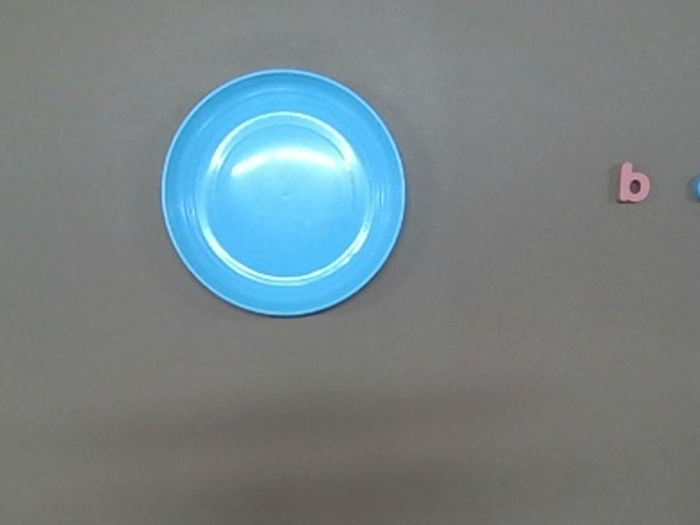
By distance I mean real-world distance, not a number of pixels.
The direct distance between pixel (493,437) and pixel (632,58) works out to 13 in.
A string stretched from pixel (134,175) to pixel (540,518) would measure 18 in.
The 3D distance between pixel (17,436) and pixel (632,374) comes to 21 in.
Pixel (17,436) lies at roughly 23 in from the camera.
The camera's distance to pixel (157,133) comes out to 23 in.
